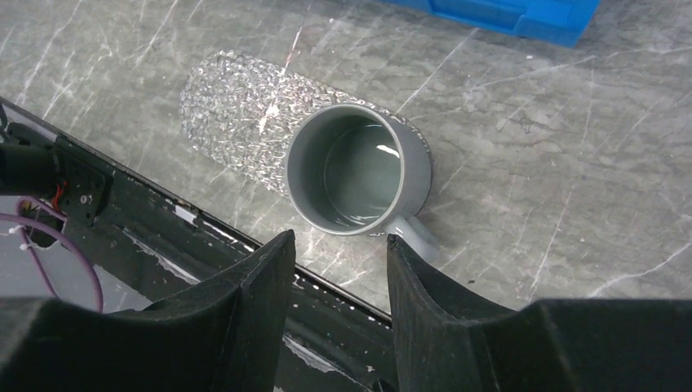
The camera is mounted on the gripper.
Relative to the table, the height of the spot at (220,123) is 0mm.
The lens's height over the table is 318mm.
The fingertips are 178mm off the table.
